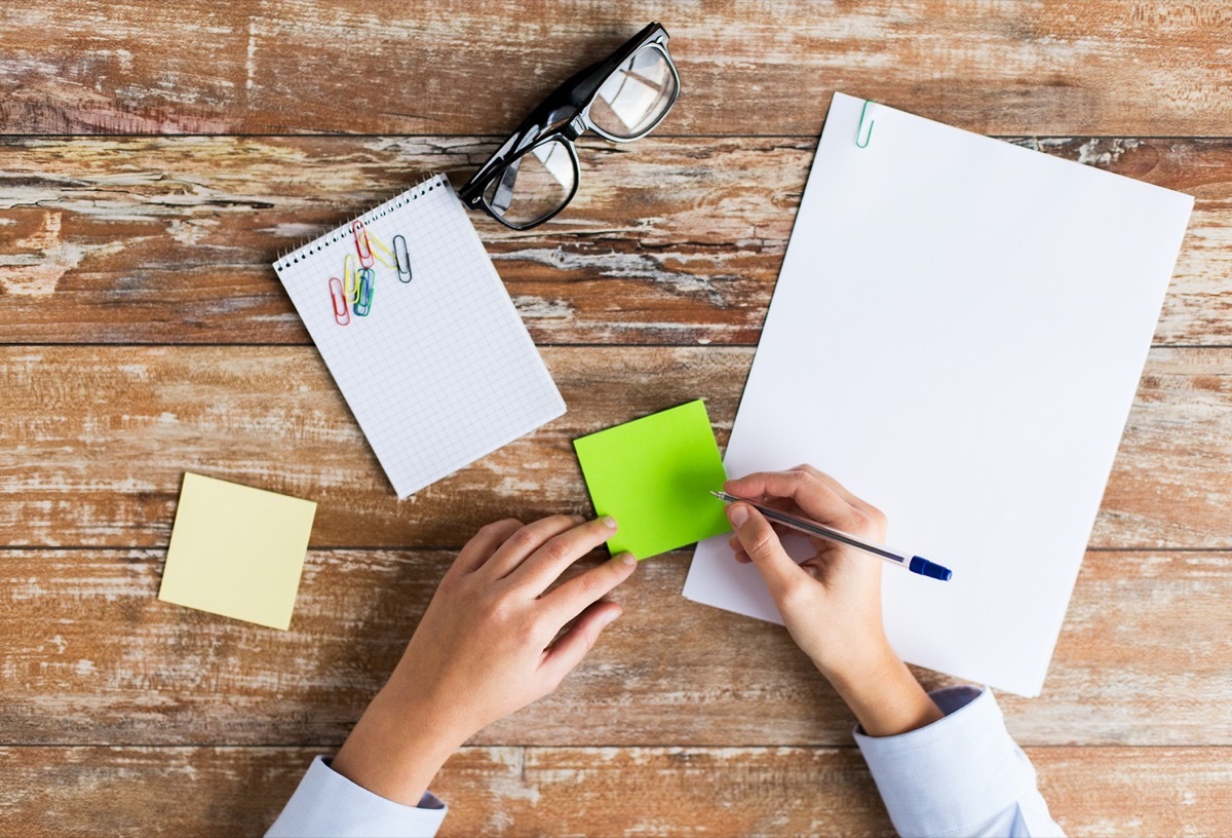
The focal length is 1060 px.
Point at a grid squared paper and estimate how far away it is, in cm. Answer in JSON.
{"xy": [424, 340], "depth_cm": 59.5}
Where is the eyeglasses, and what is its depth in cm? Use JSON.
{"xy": [567, 117], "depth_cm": 56.9}
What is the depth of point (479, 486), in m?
0.604
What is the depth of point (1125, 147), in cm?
59.7
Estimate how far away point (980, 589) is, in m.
0.605
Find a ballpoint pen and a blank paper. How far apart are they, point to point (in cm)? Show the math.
Ballpoint pen: at (844, 538), depth ≈ 55.3 cm
Blank paper: at (955, 375), depth ≈ 59.9 cm
Offset across the image ≈ 11.3 cm
Depth offset = 59.9 − 55.3 = 4.6 cm
Total distance = √(offset across the image² + depth offset²) = √(11.3² + 4.6²) = 12.2 cm
